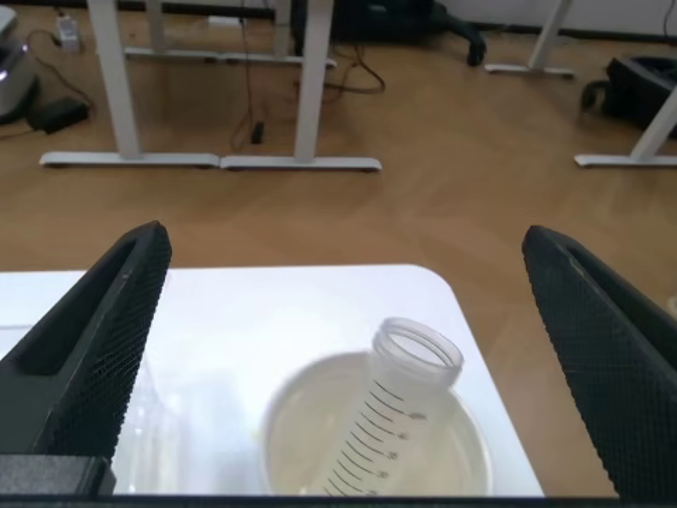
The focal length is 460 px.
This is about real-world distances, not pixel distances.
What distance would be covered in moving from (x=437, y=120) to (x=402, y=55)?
738 millimetres

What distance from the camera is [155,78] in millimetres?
2034

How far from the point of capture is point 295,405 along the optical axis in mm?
161

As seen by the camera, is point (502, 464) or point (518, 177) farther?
point (518, 177)

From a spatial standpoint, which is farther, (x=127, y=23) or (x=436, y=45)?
(x=436, y=45)

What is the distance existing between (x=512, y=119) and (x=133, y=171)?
1.70 metres

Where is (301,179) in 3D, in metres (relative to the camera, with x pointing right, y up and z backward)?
(-0.135, 0.263, -1.630)

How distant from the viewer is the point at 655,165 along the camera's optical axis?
206.6 cm

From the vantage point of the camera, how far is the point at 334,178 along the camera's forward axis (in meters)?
1.67

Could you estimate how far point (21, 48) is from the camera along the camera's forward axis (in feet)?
5.61

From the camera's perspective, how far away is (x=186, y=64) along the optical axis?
218.4cm

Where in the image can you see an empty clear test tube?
(397, 404)

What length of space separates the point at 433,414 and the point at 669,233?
6.337 feet

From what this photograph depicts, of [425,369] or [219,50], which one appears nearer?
[425,369]

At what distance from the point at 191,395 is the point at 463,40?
3.16 m

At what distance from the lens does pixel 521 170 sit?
1885 millimetres

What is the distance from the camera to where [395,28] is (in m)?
2.67

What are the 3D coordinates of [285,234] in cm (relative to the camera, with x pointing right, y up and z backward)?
(-16.5, 5.8, -140.8)
